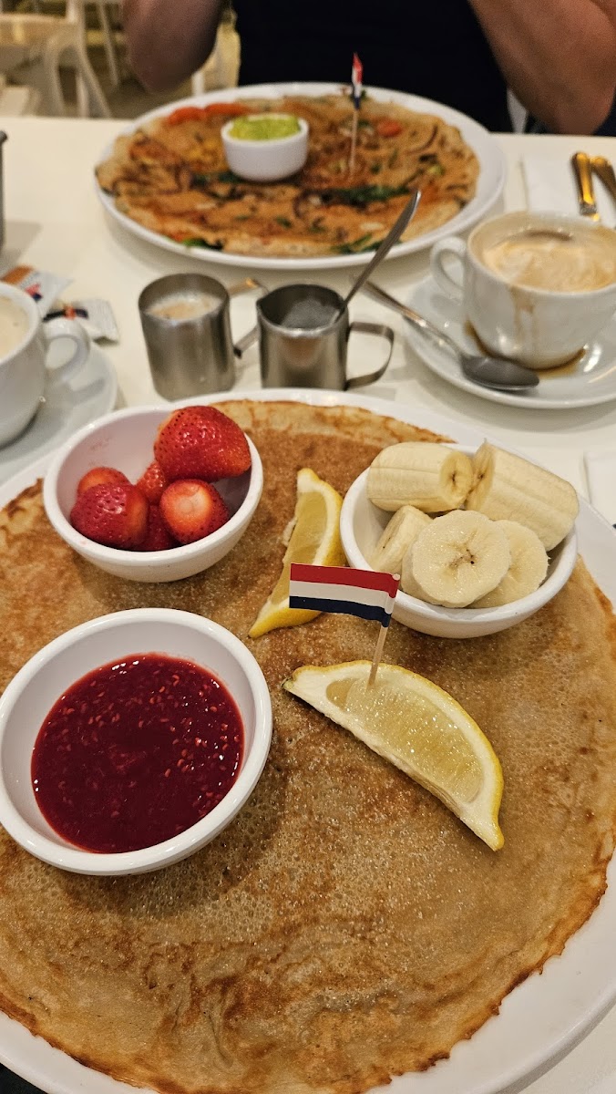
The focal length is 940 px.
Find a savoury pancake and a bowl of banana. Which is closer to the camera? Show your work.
Savoury pancake: pixel (303, 202), depth ~ 64.3 cm
Bowl of banana: pixel (461, 535), depth ~ 35.0 cm
Comparison: 35.0 < 64.3
Closer to the camera: bowl of banana
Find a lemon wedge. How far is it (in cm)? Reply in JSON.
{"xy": [413, 733], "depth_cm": 33.4}
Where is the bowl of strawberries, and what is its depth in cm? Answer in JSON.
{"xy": [154, 490], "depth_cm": 39.5}
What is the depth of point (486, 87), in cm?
77.3
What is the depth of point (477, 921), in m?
0.31
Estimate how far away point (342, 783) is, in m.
0.34
